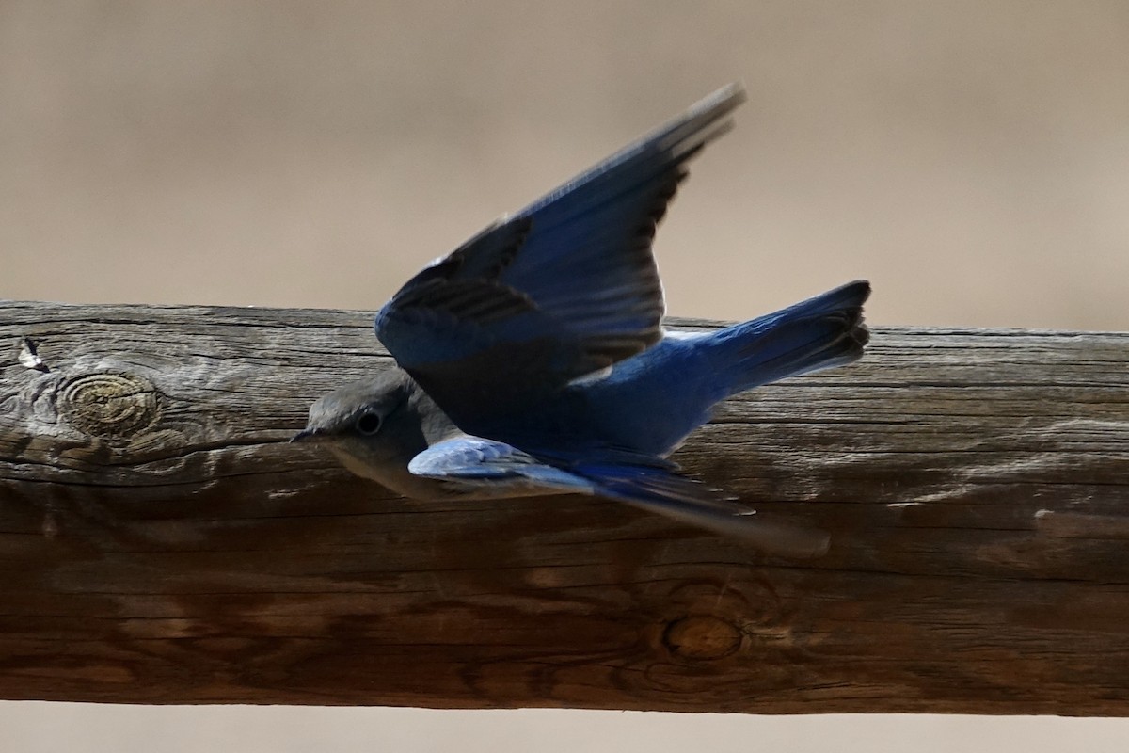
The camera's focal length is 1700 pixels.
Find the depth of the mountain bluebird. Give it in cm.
48.2

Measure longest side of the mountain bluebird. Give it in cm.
16.5

